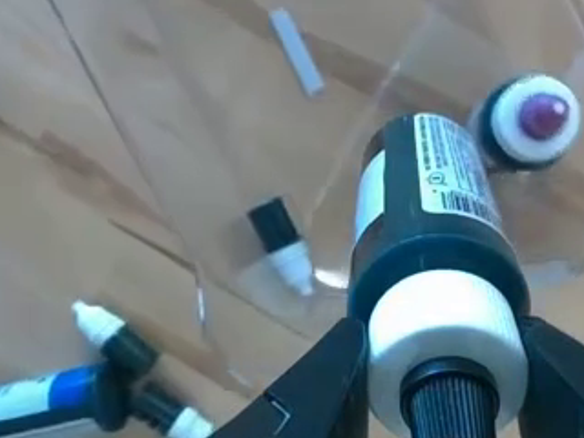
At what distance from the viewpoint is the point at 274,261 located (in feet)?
0.943

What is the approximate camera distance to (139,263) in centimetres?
32.0

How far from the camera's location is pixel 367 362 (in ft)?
0.301

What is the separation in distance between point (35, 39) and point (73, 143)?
0.054m

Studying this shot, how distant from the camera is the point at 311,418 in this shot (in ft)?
0.224

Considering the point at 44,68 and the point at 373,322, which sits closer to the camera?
the point at 373,322

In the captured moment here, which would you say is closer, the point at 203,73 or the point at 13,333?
the point at 203,73

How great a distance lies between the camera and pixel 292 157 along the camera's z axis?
303mm

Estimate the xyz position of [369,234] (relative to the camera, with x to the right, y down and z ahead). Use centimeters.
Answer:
(1.6, 0.3, 11.8)

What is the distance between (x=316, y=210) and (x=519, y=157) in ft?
0.410

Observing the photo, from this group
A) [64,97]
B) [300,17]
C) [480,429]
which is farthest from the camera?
[64,97]

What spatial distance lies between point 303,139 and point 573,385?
241mm

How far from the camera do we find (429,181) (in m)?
0.124

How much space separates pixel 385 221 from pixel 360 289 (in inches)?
0.64

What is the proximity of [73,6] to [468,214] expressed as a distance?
0.888ft

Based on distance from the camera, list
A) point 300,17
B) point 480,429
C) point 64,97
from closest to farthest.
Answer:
point 480,429
point 300,17
point 64,97

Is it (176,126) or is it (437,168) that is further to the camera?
(176,126)

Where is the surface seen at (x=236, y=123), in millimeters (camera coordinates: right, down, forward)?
(-26, -47, 308)

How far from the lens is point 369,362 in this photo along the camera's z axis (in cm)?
9.1

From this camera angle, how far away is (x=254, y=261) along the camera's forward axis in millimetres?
309

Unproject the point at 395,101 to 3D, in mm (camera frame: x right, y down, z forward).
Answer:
(51, -58, 293)

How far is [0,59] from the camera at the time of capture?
0.328m

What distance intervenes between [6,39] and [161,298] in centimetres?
14.9
